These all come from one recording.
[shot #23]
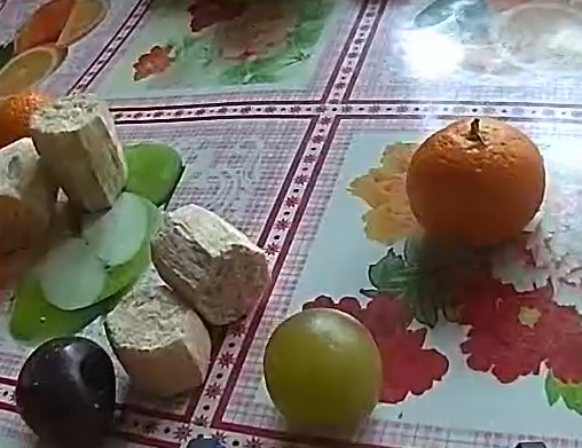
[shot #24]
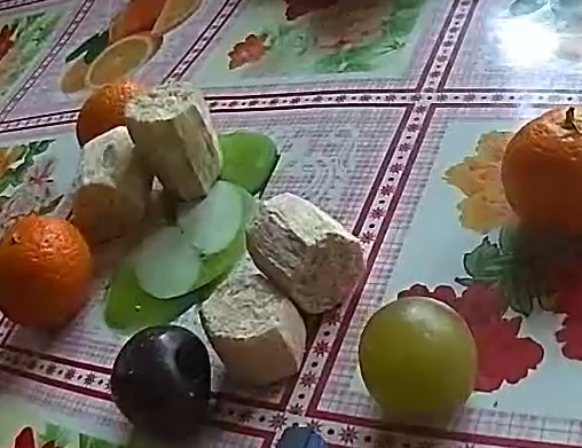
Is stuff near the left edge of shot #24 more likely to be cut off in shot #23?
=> Yes.
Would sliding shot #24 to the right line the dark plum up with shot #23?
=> No.
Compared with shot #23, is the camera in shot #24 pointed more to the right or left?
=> Left.
